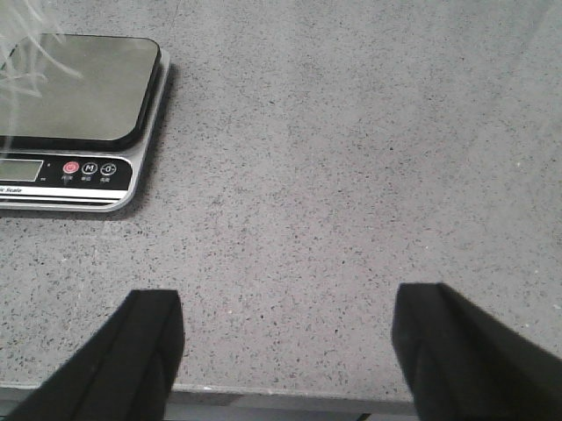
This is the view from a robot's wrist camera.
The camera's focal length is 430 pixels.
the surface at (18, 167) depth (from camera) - 343 mm
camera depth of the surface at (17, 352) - 281 mm
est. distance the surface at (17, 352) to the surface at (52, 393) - 261 mm
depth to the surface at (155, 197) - 359 mm
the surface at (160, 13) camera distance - 524 mm
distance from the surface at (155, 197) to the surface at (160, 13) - 281 mm
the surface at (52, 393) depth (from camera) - 67 mm
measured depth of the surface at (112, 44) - 419 mm
